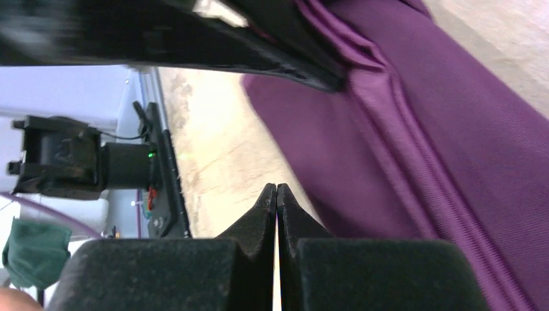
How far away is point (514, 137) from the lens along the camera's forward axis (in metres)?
0.092

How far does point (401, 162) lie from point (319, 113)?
5.6 centimetres

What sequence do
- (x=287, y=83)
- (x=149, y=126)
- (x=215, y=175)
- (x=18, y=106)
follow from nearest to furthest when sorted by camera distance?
1. (x=287, y=83)
2. (x=215, y=175)
3. (x=149, y=126)
4. (x=18, y=106)

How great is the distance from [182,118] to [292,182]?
218 millimetres

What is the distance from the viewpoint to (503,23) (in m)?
0.097

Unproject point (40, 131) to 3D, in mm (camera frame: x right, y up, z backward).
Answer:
(-249, 30, -289)

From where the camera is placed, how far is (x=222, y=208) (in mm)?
255

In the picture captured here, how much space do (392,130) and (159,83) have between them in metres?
0.400

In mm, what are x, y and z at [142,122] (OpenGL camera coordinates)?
(-208, 56, -422)

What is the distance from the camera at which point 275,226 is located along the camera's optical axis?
92 millimetres

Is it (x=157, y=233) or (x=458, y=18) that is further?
(x=157, y=233)

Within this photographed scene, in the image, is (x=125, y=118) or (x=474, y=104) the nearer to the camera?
(x=474, y=104)

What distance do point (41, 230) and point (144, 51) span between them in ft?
2.221

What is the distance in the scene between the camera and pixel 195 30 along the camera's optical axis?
0.083 m

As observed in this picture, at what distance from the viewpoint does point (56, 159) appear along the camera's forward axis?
289 mm

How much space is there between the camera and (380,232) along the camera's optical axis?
129mm

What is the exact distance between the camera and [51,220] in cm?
56.6

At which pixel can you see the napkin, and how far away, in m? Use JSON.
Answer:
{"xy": [421, 149], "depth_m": 0.114}
